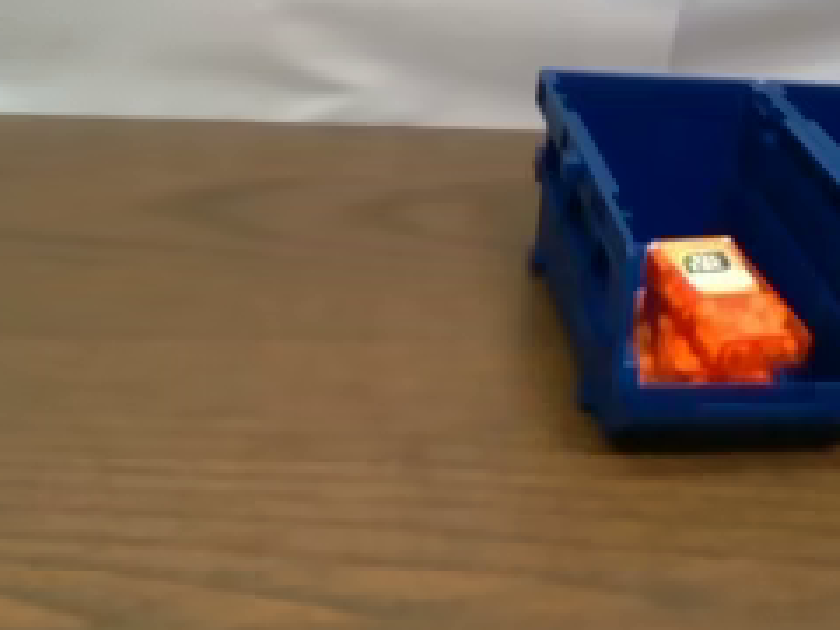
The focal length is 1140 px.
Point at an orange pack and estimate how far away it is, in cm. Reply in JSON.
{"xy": [708, 292], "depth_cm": 40.3}
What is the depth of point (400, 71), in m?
0.596
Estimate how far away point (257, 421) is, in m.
0.398
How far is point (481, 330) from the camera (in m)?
0.458
